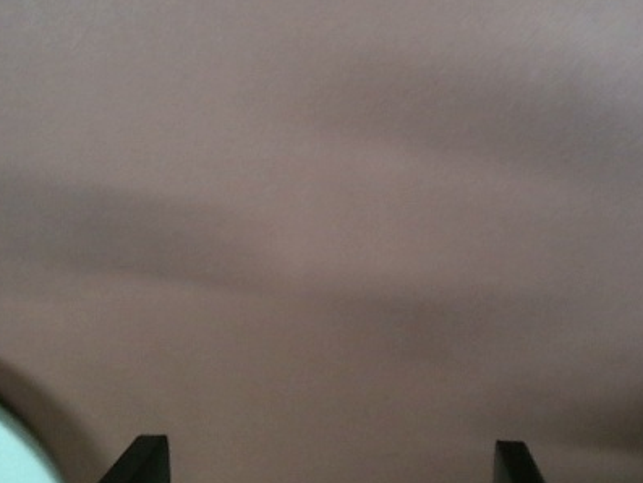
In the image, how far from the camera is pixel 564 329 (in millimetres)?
289

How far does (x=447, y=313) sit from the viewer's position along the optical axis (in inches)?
11.16

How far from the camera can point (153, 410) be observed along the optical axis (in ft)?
0.975

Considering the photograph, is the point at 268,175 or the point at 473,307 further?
the point at 473,307

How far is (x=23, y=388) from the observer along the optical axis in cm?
29.1

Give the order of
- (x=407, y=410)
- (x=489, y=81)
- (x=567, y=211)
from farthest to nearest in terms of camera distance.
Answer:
(x=407, y=410)
(x=567, y=211)
(x=489, y=81)

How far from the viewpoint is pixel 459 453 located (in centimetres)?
31.2

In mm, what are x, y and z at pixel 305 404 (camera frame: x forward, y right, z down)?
(299, -7, 77)

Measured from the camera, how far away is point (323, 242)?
0.885 feet

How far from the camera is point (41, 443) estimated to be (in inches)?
11.86

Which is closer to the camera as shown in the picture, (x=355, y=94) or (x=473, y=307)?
(x=355, y=94)

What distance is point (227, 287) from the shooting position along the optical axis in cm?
27.6

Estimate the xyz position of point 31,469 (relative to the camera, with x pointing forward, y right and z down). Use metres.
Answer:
(0.301, -0.134, 0.106)

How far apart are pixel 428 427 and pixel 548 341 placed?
7.2 cm

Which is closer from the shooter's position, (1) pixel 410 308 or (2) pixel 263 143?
(2) pixel 263 143

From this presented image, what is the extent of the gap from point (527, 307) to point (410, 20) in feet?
0.453

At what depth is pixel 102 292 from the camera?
10.84 inches

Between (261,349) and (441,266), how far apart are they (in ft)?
0.292

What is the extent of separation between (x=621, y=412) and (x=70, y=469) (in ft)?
0.892

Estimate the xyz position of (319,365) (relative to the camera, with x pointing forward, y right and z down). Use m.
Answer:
(0.291, 0.000, 0.057)

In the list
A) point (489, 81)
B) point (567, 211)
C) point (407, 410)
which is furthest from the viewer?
point (407, 410)

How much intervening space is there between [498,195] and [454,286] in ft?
0.149

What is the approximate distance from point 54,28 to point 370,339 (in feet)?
0.588
